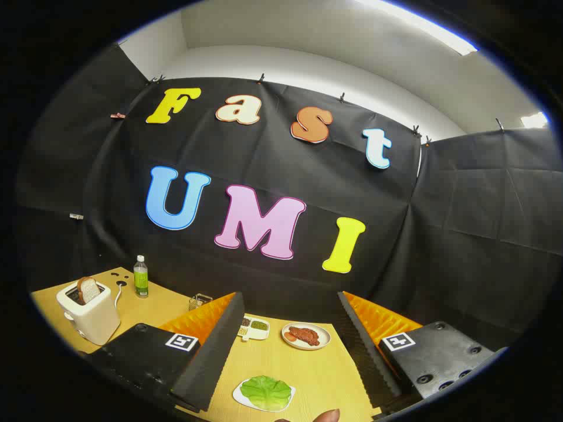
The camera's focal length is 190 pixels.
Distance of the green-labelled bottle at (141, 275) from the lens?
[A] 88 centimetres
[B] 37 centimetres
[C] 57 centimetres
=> [C]
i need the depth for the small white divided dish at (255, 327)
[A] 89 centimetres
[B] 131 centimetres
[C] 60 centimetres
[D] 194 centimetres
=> [C]
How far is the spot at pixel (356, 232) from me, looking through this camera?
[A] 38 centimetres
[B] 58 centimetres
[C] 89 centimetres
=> [C]
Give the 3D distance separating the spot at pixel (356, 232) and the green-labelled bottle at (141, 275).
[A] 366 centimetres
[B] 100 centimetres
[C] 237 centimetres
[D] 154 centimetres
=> [B]
